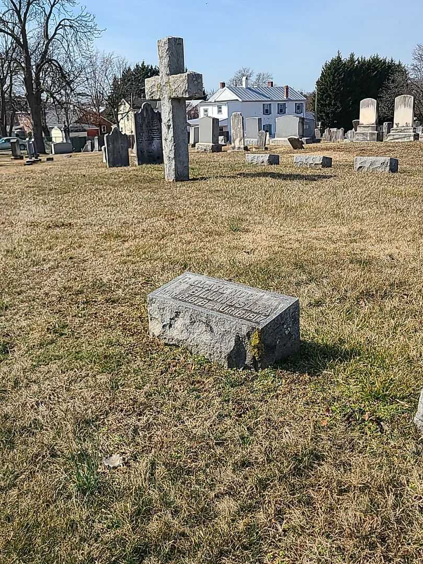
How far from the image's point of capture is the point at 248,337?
2.88m

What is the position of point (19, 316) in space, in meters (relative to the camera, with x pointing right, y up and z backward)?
(-1.67, -0.30, -4.02)

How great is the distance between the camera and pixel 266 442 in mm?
2408

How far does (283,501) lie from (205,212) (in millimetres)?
5943

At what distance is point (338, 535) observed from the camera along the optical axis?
1.90 m

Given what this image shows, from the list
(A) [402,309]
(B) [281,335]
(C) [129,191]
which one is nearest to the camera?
(B) [281,335]

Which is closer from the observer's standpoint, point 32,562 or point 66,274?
point 32,562

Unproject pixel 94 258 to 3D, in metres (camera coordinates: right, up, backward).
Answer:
(-1.40, 0.28, -5.50)

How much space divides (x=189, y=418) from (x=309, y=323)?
4.65ft

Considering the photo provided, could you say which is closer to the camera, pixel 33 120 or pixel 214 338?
pixel 214 338

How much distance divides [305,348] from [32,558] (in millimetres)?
2088

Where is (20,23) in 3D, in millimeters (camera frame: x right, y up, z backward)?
(-10936, 14791, -26322)

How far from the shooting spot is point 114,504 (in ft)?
6.84

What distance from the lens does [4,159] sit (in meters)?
24.3

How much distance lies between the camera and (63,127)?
60.9 m

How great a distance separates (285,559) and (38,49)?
34.6 meters

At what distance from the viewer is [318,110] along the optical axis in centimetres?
3907

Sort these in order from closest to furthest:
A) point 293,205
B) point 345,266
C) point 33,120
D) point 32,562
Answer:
point 32,562 < point 345,266 < point 293,205 < point 33,120

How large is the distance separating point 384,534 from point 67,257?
15.2 feet

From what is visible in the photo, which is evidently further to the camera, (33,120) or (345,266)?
(33,120)

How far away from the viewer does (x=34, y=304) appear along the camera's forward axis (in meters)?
4.25

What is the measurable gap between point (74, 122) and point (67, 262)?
193ft

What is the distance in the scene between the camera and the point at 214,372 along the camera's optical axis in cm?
302
